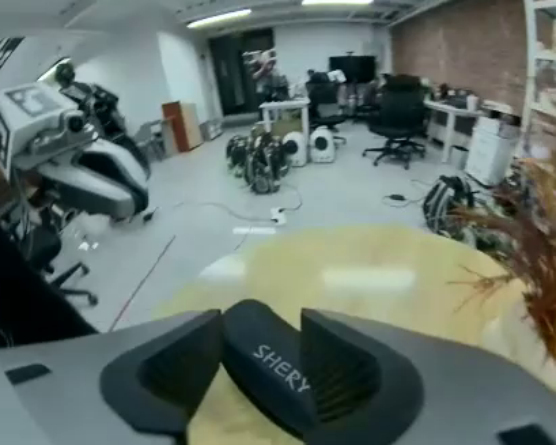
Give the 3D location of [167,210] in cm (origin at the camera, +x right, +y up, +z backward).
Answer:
(-108.0, 11.0, -184.6)

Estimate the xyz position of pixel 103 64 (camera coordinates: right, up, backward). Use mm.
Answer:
(-3161, 2879, -2354)

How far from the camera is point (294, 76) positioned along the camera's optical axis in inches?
164.06

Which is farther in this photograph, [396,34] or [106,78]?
[396,34]

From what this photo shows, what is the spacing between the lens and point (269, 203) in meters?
1.83

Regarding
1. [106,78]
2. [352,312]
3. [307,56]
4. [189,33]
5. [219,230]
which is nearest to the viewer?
[352,312]

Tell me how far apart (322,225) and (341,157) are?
147.5 cm

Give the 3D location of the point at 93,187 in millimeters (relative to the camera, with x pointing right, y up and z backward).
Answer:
(-157, 28, -134)

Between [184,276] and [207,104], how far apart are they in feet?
14.96

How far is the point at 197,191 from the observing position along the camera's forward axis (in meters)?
2.12

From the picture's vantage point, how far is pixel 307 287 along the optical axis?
0.847 ft

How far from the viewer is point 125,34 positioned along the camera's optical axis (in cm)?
214.1

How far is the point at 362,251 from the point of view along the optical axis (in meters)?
0.30

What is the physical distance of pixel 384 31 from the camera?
3510 mm

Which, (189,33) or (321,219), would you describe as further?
(189,33)

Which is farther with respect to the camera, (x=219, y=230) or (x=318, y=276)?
(x=219, y=230)

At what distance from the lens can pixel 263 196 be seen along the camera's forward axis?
1.93 m

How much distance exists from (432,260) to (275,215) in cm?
141.7

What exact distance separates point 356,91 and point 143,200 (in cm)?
525.1

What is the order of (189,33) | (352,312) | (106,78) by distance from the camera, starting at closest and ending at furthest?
(352,312)
(106,78)
(189,33)

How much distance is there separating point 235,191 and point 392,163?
194.0 centimetres

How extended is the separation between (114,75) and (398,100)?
15.331 ft

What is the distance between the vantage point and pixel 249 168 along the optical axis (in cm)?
183.2
